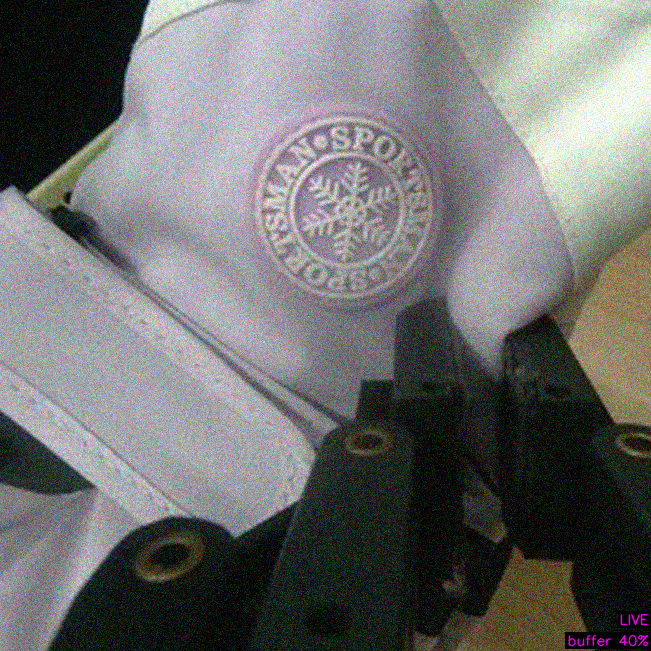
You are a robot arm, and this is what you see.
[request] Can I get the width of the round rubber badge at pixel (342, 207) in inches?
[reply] 1
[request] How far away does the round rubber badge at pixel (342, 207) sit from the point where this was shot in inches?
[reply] 3
